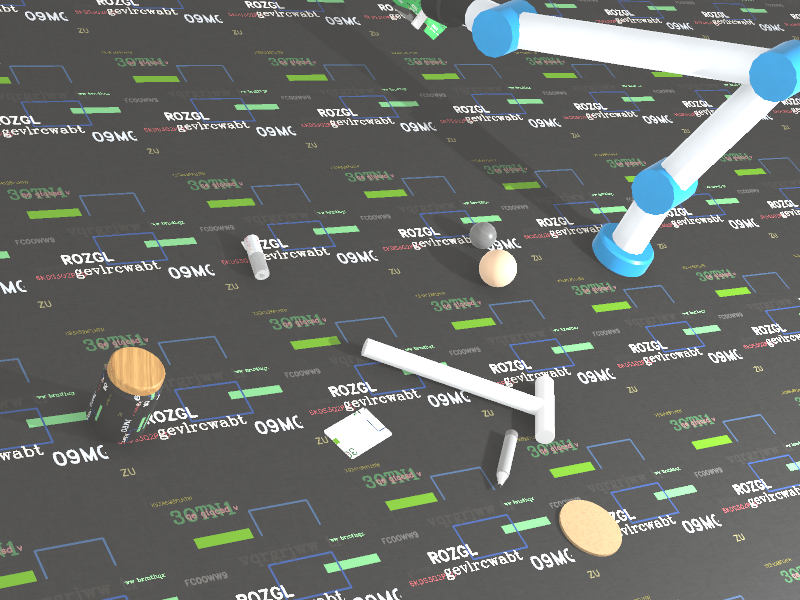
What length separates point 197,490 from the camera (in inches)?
79.30

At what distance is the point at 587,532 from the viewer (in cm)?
222.3

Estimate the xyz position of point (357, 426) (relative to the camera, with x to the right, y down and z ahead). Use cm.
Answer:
(-5.5, 16.5, 220.0)

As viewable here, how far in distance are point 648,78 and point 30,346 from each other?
1527 millimetres

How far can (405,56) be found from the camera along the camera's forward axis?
2.91 meters

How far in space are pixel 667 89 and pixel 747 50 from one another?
754 millimetres

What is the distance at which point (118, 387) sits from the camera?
196.1 cm

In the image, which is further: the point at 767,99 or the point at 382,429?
the point at 767,99

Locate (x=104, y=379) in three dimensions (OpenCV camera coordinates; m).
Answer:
(-0.345, 0.093, 1.972)

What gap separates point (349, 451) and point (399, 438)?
8.5cm

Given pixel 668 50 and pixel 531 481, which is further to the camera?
pixel 668 50

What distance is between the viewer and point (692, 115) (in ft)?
10.36

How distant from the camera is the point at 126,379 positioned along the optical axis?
6.424 feet

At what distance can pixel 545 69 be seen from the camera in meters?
3.06

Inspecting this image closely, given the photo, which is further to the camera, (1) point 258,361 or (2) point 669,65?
(2) point 669,65

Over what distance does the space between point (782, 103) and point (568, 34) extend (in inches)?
37.65

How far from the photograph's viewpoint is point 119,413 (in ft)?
6.50
